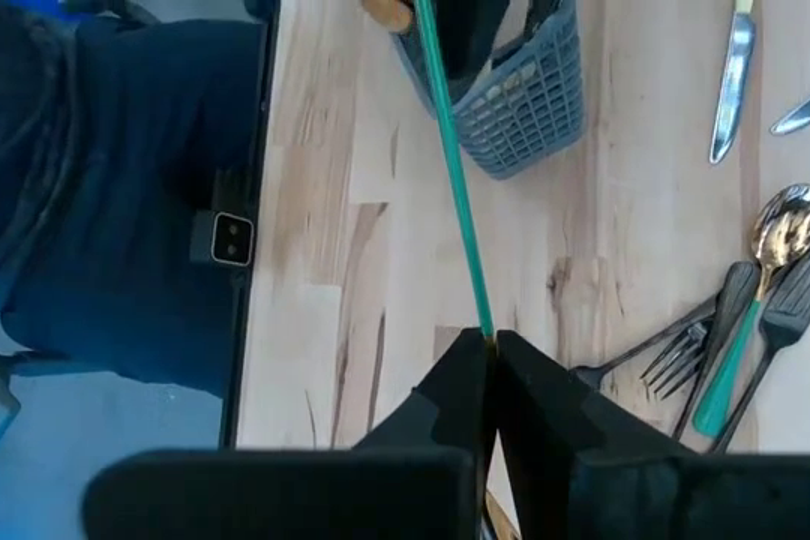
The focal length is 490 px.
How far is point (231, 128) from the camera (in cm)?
67.3
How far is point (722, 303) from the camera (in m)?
0.324
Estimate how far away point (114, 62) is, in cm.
67.0
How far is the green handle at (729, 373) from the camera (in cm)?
32.0
